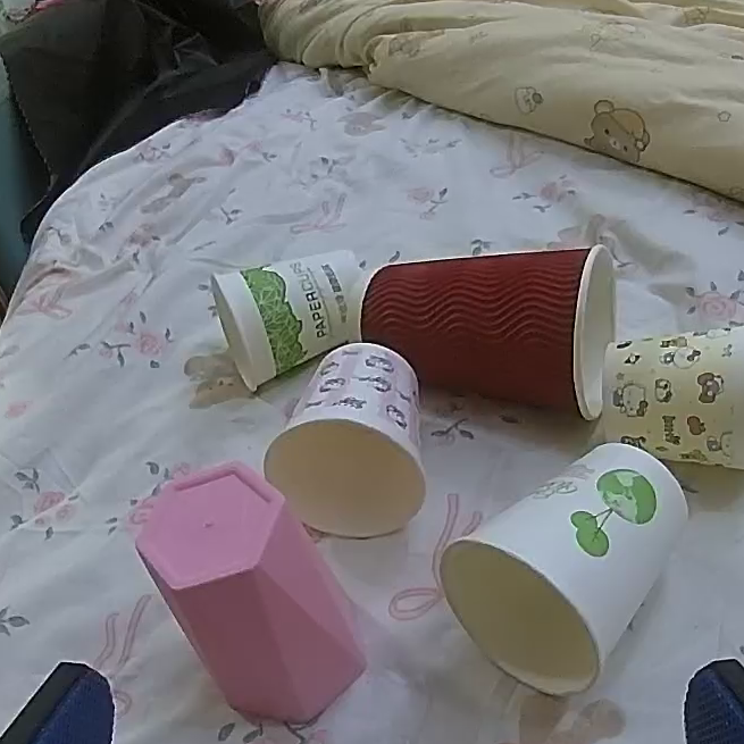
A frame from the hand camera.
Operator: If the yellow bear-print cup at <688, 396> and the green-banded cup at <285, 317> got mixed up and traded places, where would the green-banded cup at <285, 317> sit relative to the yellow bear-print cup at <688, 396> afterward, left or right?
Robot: Right.
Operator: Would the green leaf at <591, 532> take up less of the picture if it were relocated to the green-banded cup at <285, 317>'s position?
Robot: Yes.
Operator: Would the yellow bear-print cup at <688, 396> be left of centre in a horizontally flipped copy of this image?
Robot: Yes.
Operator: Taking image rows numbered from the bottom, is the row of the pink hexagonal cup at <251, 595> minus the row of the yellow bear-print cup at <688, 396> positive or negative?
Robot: Negative.
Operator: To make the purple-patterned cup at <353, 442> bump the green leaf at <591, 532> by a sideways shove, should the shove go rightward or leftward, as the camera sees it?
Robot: Rightward.
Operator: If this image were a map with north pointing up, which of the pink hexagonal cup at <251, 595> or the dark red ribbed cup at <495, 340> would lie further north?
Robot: The dark red ribbed cup.
